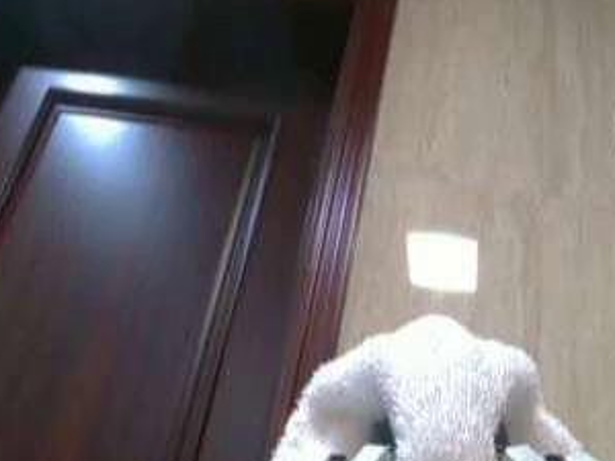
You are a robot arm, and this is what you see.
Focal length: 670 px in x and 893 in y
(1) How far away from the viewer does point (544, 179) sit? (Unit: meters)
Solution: 0.904 m
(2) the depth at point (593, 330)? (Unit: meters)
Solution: 0.784 m
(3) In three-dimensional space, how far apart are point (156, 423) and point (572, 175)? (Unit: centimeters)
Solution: 63.2 cm
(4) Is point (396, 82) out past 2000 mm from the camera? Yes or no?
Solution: no
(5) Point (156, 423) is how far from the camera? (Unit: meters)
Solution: 0.941 m
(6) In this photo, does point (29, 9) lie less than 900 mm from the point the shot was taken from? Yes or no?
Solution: no
